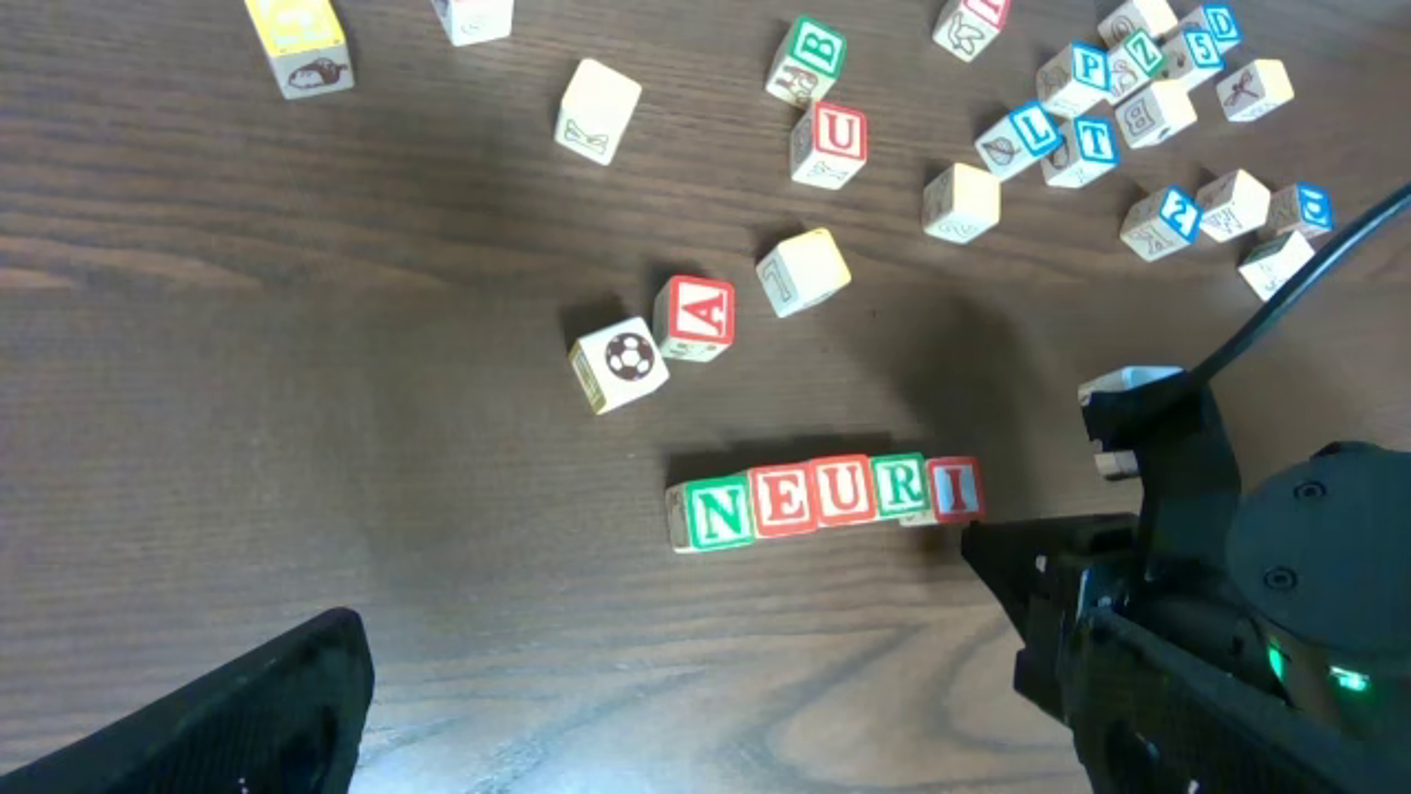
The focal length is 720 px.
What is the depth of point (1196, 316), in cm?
46.9
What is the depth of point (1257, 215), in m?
0.47
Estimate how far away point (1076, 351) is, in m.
0.43
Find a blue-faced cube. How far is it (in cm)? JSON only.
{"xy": [1085, 157], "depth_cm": 42.5}
